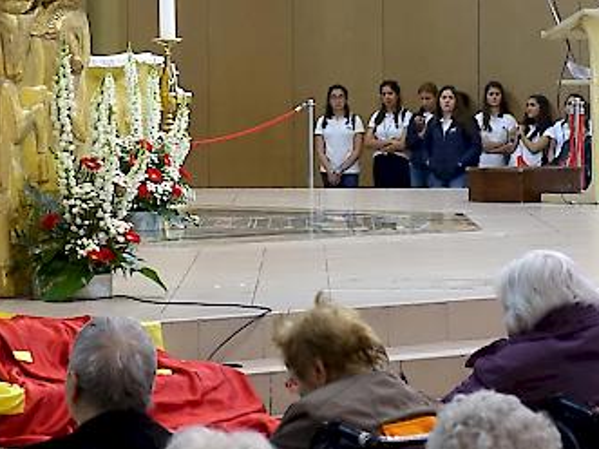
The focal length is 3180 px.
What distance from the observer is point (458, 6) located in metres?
25.9

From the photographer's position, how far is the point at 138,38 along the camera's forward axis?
27545mm

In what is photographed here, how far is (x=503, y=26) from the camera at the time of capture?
25627mm

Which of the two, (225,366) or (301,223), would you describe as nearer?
(225,366)

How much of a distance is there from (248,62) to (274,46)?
273 mm

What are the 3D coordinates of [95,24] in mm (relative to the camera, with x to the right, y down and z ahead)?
(-1357, -1327, 21042)

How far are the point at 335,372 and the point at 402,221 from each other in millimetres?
11675

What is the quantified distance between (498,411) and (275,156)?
2265 centimetres

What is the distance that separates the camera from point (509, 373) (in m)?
6.84

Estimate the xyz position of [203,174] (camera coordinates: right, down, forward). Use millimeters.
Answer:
(-826, -429, 27347)

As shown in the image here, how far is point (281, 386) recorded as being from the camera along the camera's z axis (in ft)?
33.0

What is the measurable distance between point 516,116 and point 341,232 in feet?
29.1

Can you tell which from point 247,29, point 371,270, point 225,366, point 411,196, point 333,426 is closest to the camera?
point 333,426

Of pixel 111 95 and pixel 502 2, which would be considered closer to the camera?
pixel 111 95

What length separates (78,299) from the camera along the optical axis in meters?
11.4

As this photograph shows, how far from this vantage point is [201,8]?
89.4ft

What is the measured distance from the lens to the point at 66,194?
36.5ft

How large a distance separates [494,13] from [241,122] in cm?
268

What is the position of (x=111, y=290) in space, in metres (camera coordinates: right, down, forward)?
(-0.69, 0.24, 11.64)

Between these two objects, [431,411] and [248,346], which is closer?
[431,411]

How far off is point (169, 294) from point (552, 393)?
16.3 feet

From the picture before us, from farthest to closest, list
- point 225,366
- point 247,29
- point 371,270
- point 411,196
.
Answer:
point 247,29, point 411,196, point 371,270, point 225,366

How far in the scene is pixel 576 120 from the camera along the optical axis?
74.6 feet
